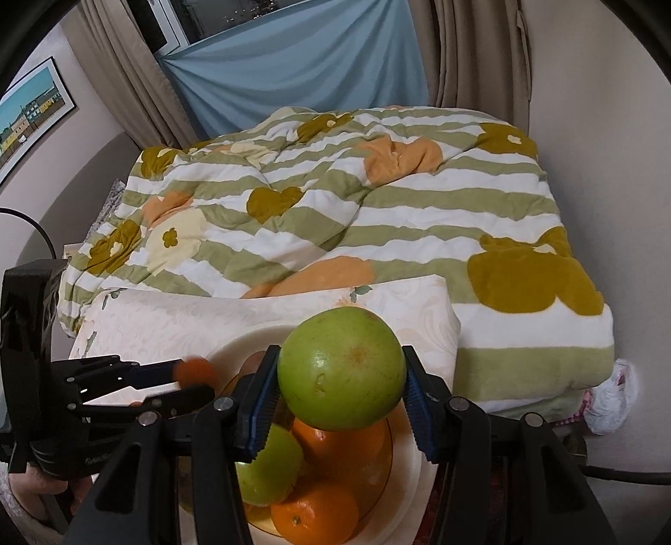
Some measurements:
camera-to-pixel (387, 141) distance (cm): 67.2
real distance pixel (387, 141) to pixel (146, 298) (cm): 68.6
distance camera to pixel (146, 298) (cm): 35.1
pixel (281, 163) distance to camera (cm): 84.7
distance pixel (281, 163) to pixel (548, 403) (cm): 97.0
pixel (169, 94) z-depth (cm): 98.0
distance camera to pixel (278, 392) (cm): 9.8
